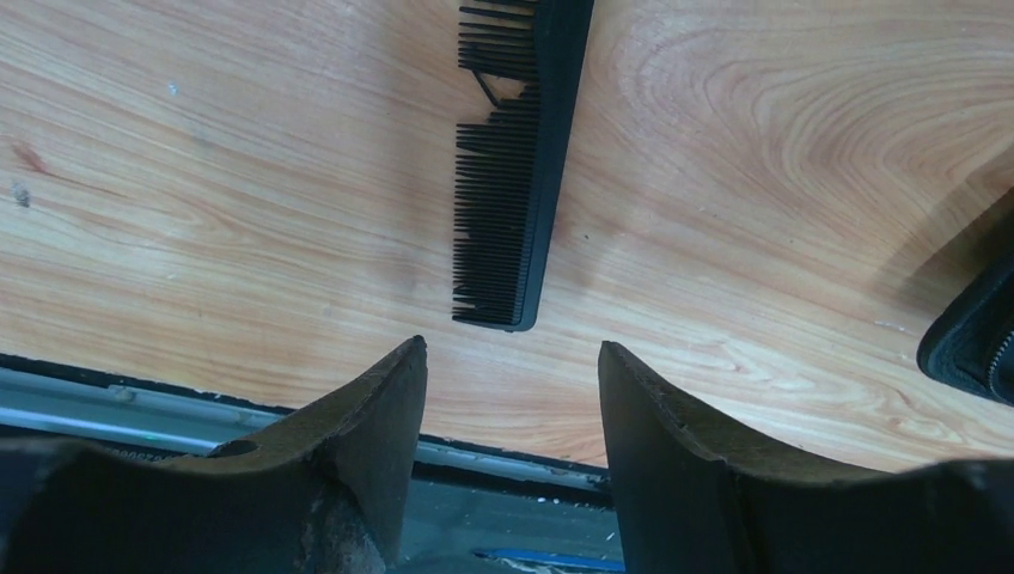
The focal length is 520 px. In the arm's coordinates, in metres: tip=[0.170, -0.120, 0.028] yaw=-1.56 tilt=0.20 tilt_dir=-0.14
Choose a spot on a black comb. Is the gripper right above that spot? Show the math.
Black comb: pixel (523, 38)
Going straight down, the gripper lands at: (510, 306)
Offset right in the image ≈ 0.002 m
Offset up in the image ≈ 0.079 m
Image right, in the arm's axes = (cos(yaw), sin(yaw)) = (cos(-1.56), sin(-1.56)) = (0.011, -1.000)
Image up, in the arm's axes = (-sin(yaw), cos(yaw)) = (1.000, 0.011)
Move = offset right * image right + offset up * image up = 0.002 * (0.011, -1.000) + 0.079 * (1.000, 0.011) = (0.079, -0.001) m
New position = tip + move = (0.170, -0.120) + (0.079, -0.001) = (0.249, -0.121) m
Distance to move = sqrt(0.079^2 + (-0.001)^2) = 0.079 m
Lined up (within 0.02 m)? 0.079 >= 0.02, so no
